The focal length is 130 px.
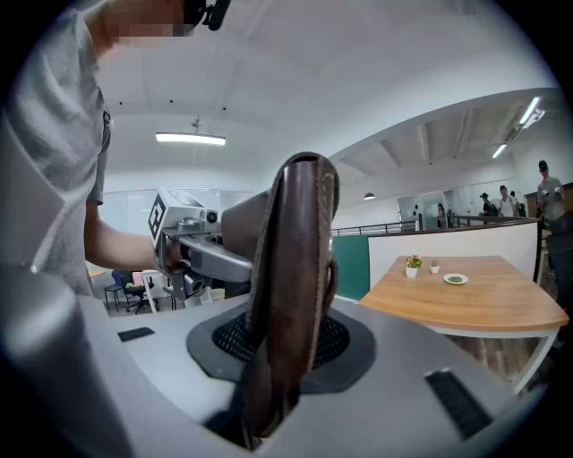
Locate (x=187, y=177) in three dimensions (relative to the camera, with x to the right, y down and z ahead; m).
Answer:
(-2.431, -1.193, 2.734)

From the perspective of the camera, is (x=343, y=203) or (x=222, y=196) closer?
(x=222, y=196)

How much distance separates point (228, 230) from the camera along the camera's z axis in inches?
5.55

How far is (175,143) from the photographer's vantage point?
2339 millimetres

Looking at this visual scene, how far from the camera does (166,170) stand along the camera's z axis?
2405mm

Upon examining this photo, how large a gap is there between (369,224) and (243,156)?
6.301 m

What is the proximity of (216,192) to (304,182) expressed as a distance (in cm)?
371.0

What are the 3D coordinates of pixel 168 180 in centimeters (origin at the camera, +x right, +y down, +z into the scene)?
(-280.2, -109.5, 248.1)

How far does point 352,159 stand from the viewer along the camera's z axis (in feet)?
14.857

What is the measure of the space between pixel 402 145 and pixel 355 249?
4847mm

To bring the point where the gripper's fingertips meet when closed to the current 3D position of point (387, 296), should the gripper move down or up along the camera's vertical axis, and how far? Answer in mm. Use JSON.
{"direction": "down", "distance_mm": 302}

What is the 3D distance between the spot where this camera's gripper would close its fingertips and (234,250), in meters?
0.068

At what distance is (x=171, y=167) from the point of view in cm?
246.4

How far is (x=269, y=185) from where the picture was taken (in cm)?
339.7

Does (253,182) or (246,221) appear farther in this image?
(253,182)

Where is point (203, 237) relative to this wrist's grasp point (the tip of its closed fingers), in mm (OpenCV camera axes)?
(-108, -38, 60)

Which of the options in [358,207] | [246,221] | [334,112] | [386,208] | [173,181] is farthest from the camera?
[358,207]

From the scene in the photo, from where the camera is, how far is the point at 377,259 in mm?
1369

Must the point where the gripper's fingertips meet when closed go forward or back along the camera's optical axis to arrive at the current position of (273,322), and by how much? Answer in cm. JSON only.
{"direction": "back", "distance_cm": 4.3}

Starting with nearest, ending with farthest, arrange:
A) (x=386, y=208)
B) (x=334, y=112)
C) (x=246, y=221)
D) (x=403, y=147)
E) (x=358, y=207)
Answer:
(x=246, y=221)
(x=334, y=112)
(x=403, y=147)
(x=386, y=208)
(x=358, y=207)

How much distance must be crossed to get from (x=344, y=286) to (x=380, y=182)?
6020mm

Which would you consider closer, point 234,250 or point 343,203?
point 234,250

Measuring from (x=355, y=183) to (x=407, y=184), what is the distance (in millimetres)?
2483

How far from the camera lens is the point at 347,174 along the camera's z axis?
5.463 m

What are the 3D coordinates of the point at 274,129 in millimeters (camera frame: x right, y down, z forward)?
(-330, -2382, 2877)

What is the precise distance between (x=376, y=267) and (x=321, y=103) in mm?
2632

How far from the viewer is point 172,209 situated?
0.146 metres
